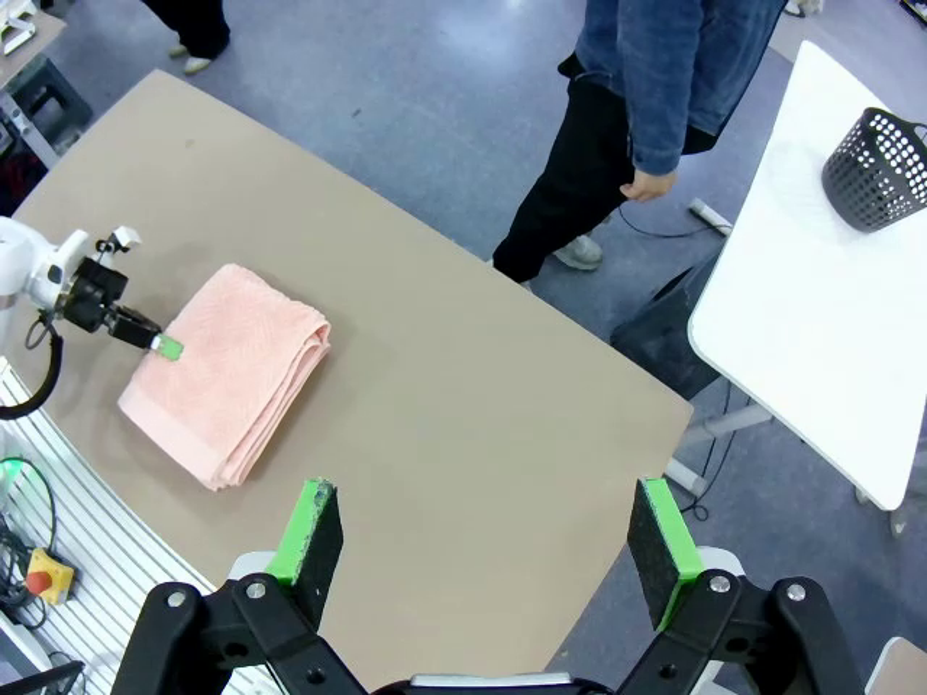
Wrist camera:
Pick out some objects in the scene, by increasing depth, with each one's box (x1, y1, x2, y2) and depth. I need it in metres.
1. red emergency stop button: [25, 572, 52, 597]; 0.593 m
2. pink folded towel: [119, 265, 330, 489]; 0.639 m
3. white table: [0, 358, 280, 695]; 0.719 m
4. black mesh basket: [823, 107, 927, 232]; 0.768 m
5. white table: [689, 42, 927, 510]; 0.829 m
6. black bag: [610, 252, 720, 400]; 1.352 m

